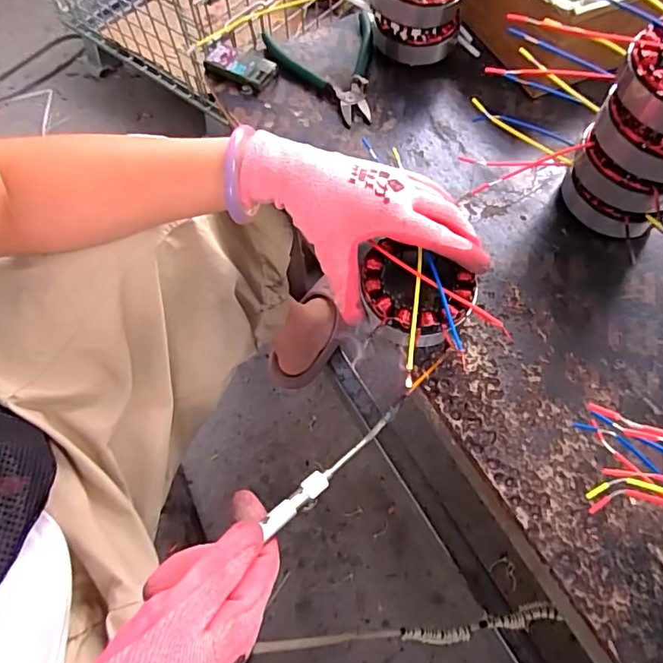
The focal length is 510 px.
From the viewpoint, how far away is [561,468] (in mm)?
350

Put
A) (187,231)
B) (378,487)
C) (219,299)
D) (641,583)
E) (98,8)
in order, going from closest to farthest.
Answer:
(641,583)
(187,231)
(219,299)
(378,487)
(98,8)

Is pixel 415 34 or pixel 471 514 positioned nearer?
pixel 415 34

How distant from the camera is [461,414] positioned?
36.9cm

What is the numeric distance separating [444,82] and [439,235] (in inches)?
9.39

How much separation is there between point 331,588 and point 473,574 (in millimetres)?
251

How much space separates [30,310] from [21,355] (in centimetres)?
3.5

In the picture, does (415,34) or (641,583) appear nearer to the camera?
(641,583)

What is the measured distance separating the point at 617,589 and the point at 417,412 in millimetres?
599

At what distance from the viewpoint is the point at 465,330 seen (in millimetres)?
396

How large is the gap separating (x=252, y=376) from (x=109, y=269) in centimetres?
58.5

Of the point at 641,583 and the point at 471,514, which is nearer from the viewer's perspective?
the point at 641,583

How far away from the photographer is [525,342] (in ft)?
1.28

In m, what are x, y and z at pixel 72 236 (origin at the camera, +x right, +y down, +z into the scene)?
(-0.187, -0.070, 0.384)

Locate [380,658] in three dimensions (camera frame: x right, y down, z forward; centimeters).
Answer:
(7.4, 47.6, 77.9)

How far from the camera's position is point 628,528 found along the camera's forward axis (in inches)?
13.16

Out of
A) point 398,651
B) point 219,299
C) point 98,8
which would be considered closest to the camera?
point 219,299

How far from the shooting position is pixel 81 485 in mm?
428

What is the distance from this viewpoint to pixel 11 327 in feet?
1.37

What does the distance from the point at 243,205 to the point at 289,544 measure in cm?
64.4

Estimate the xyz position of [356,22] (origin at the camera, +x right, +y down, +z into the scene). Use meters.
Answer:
(0.027, -0.334, 0.536)

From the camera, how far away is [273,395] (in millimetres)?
969

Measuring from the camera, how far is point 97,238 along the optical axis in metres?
0.39
